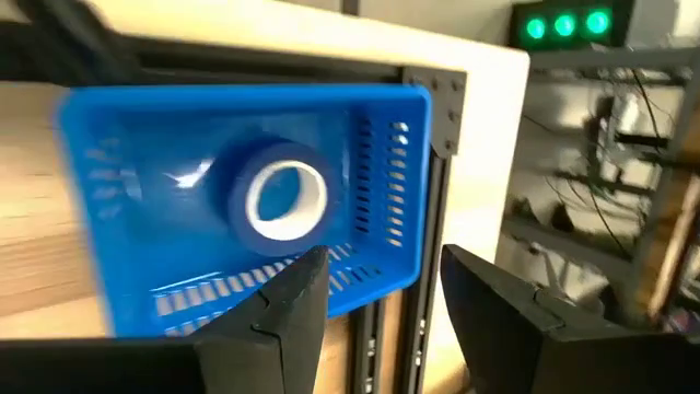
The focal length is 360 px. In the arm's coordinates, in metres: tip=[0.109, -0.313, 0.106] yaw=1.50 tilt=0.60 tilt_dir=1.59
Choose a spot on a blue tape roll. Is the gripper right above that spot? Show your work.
Blue tape roll: at (278, 236)
Going straight down, the gripper lands at: (262, 180)
Error right in the image ≈ 0.000 m
Error up in the image ≈ -0.026 m
Image right, in the arm's axes = (cos(yaw), sin(yaw)) = (cos(1.50), sin(1.50)) = (0.071, 0.997)
Image up, in the arm's axes = (-sin(yaw), cos(yaw)) = (-0.997, 0.071)
Move = error right × image right + error up × image up = 0.000 × (0.071, 0.997) + (-0.026) × (-0.997, 0.071) = (0.026, -0.002) m
Target = tip + move = (0.109, -0.313) + (0.026, -0.002) = (0.135, -0.315) m
Distance to move = √(0.026² + (-0.002)²) = 0.026 m
Lined up (within 0.02 m)? 0.026 ≥ 0.02, so no
